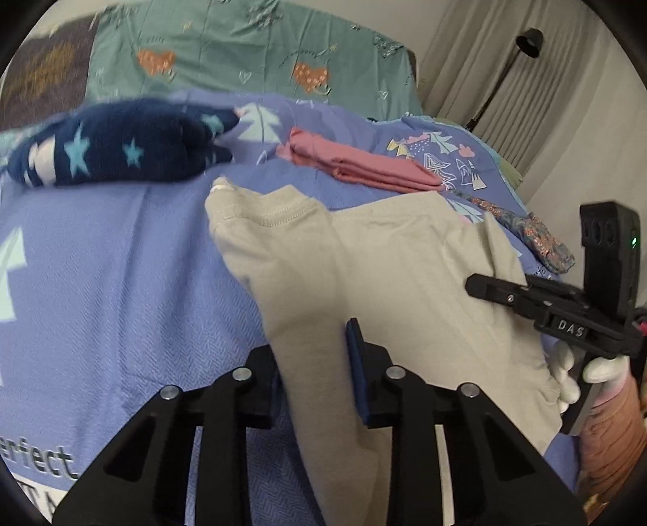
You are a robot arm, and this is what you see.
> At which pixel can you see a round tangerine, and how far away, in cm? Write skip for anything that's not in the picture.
skip
> Which is farther out, the spot at <313, 190> or the spot at <121, 291>?
spot at <313, 190>
> At which pixel can you see the beige shirt, and how far away, in cm? Write skip for anything that's not in the picture.
<404, 263>, 18 cm
